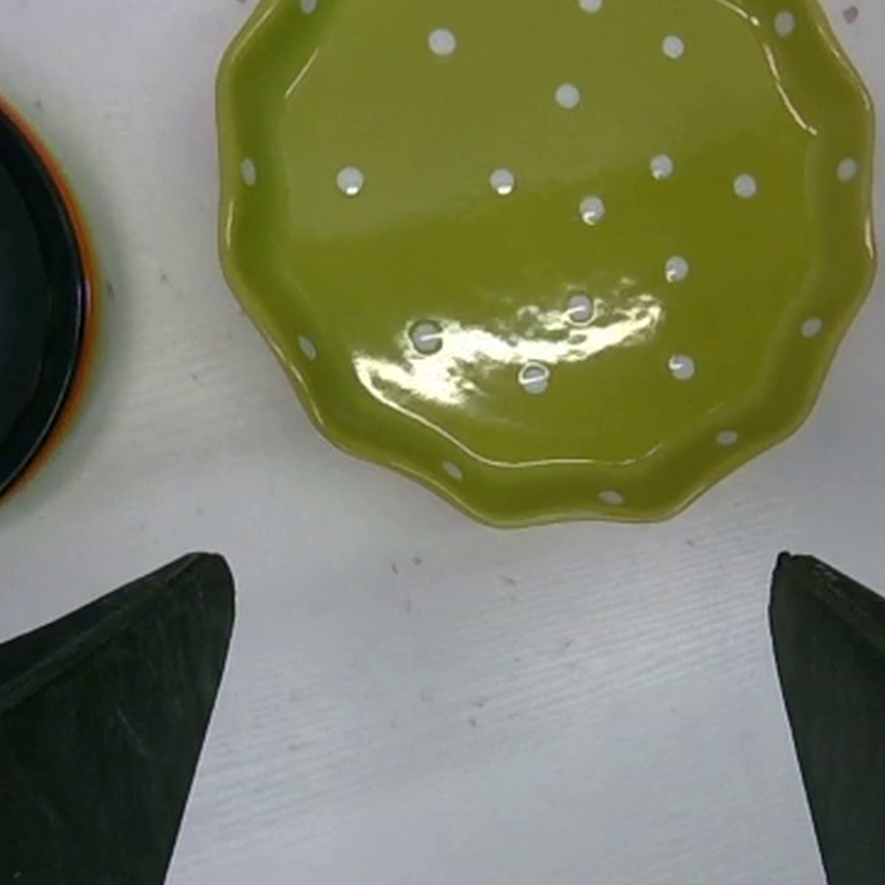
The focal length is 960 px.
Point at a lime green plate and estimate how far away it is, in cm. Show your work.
Pixel: (546, 128)
Endpoints: (222, 201), (867, 191)
Span in pixels = sqrt((867 - 222)^2 + (201 - 191)^2) = 645 px
True span ≈ 18.6 cm
Depth = focal length * true span / span in pixels = 960 * 18.6 / 645 = 27.7 cm
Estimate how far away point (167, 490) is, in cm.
29.2
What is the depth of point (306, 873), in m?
0.311
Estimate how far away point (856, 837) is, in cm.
11.2
